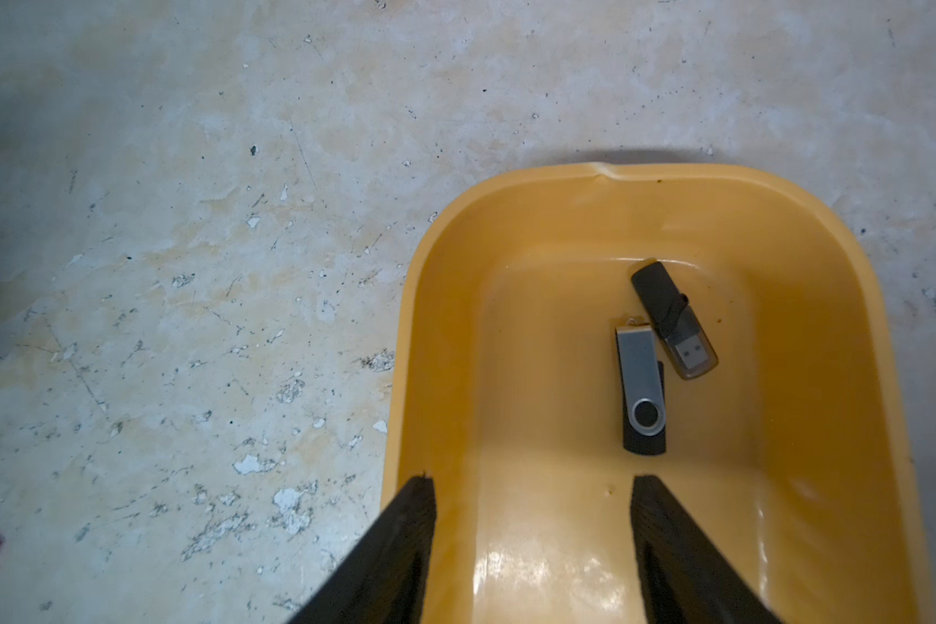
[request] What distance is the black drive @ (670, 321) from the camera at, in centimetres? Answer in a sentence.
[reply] The black drive @ (670, 321) is at a depth of 17.7cm.
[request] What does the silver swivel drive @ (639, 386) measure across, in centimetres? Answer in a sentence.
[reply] The true width of the silver swivel drive @ (639, 386) is 1.8cm.
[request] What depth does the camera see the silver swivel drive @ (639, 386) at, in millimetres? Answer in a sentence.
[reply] From where the picture was taken, the silver swivel drive @ (639, 386) is about 170mm away.
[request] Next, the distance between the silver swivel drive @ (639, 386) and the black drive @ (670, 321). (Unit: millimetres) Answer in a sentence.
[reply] The black drive @ (670, 321) lies at a distance from the silver swivel drive @ (639, 386) of about 33mm.
